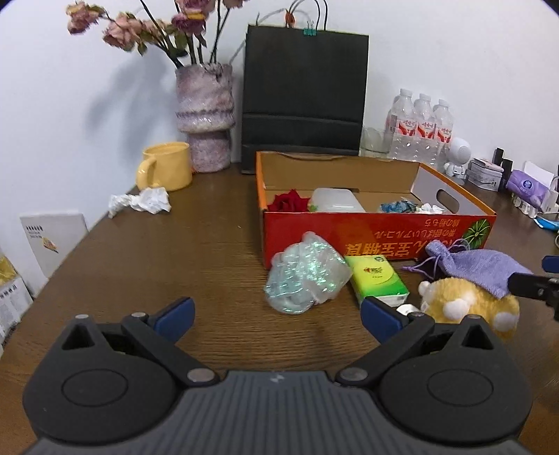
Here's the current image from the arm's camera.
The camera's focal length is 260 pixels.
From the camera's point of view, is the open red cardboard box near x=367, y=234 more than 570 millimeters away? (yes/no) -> no
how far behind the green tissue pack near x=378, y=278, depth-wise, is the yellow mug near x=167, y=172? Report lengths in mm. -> 203 millimeters
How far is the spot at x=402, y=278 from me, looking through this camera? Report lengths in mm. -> 275 millimeters
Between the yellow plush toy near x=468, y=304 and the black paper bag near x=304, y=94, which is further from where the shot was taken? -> the black paper bag
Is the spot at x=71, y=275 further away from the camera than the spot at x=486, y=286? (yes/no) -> yes
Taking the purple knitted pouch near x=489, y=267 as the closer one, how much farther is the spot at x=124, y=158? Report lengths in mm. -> 439 millimeters
